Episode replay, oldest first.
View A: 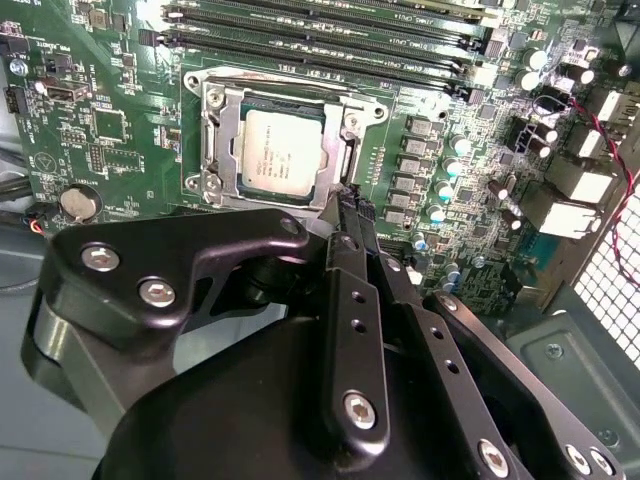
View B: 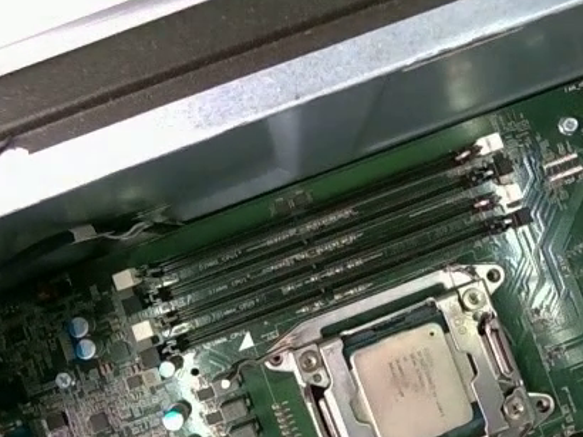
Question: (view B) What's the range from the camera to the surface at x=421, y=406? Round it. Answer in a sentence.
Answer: The distance between the camera and the surface at x=421, y=406 comes out to 21 cm.

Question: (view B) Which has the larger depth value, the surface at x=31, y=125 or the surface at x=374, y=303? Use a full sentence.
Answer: Of the surface at x=31, y=125 and the surface at x=374, y=303, the one with the larger depth is the surface at x=374, y=303.

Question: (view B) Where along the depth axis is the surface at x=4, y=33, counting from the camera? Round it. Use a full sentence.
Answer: The estimated depth of the surface at x=4, y=33 from the camera is 26 cm.

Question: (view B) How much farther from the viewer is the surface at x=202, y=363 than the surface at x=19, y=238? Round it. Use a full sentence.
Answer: The surface at x=202, y=363 is more remote from the camera than the surface at x=19, y=238 by 6 cm.

